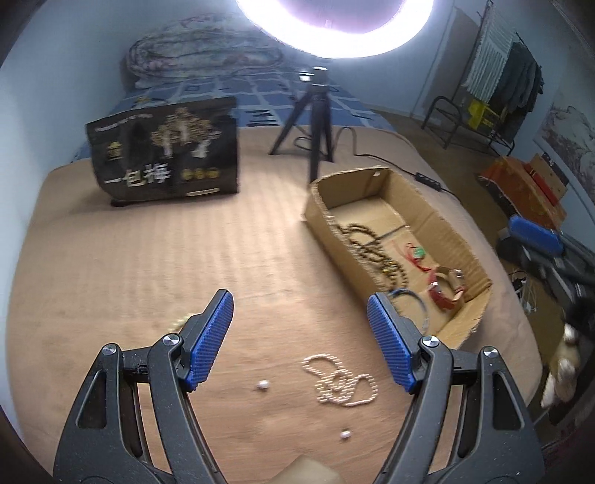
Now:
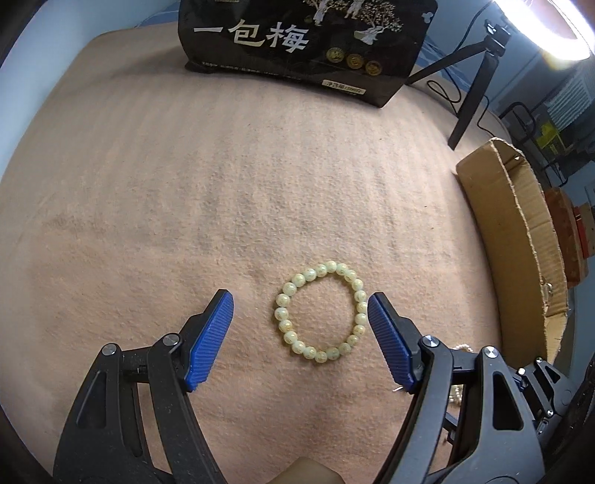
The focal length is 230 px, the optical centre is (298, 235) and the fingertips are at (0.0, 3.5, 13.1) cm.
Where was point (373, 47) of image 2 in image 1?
[208, 157]
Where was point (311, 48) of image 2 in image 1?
[174, 175]
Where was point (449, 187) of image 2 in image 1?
[294, 235]
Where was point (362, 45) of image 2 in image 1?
[200, 160]
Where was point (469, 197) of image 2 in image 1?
[318, 235]
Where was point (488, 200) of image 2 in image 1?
[324, 235]
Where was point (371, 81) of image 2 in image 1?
[217, 180]
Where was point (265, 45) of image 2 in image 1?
[146, 182]
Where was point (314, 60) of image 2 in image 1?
[178, 182]
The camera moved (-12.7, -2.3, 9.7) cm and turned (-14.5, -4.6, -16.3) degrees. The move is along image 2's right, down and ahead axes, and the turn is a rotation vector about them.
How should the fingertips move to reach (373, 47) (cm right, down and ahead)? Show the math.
Same point in image 1: (208, 157)
Lens distortion: too large to triangulate
Depth by eye: about 15.2 cm
Right of the camera: about 7.0 cm
Down from the camera: about -17.4 cm
From the fingertips = (right, down, depth) - fingertips = (7.0, -17.4, 15.2) - (0.0, 3.5, 13.1) = (7.0, -20.9, 2.1) cm
Between the fingers? no
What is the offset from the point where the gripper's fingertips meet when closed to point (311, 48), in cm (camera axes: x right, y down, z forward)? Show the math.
Same point in image 1: (174, 175)
Lens distortion: too large to triangulate
Depth by eye: about 16.0 cm
Right of the camera: about 1.2 cm
Down from the camera: about -17.1 cm
From the fingertips = (right, down, depth) - fingertips = (1.2, -17.1, 16.0) - (0.0, 3.5, 13.1) = (1.2, -20.6, 2.9) cm
Between the fingers? no
